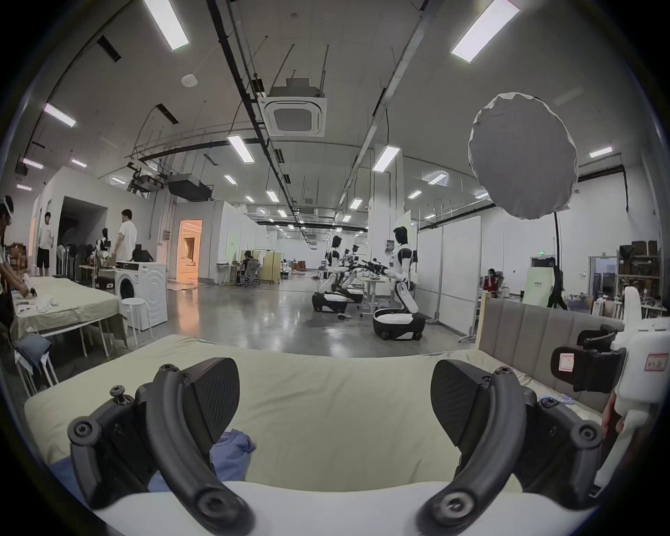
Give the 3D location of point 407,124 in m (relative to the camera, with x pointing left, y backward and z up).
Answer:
(-2.088, -4.512, 4.201)

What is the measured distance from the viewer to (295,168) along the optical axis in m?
7.751

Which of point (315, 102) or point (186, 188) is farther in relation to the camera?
point (186, 188)

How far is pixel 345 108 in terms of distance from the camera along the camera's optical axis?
4192mm

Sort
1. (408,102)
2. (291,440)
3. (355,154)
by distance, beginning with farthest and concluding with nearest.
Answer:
(355,154), (408,102), (291,440)

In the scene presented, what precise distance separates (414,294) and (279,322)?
9.872 feet

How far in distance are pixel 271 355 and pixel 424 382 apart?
761 millimetres

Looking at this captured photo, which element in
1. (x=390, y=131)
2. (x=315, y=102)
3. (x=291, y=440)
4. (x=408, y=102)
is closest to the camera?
(x=291, y=440)

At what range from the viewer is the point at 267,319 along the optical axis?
3.255 meters

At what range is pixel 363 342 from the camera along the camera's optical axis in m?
2.430

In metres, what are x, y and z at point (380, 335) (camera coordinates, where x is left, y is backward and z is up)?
(-0.624, -2.581, -0.908)

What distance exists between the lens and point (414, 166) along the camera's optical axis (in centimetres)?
677.7

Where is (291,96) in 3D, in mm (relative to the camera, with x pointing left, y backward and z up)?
(614, -2060, 2435)

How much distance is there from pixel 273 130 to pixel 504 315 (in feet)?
13.035

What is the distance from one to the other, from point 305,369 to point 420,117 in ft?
20.156

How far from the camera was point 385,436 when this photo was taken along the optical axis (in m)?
0.428

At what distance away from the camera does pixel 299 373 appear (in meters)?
0.794

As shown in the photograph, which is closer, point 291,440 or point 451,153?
point 291,440

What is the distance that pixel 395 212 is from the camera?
20.294ft

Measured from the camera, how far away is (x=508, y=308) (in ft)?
2.687

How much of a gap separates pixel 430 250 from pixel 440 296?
3.264 ft

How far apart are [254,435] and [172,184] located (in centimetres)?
740.7

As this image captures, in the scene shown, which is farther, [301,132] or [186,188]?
[186,188]
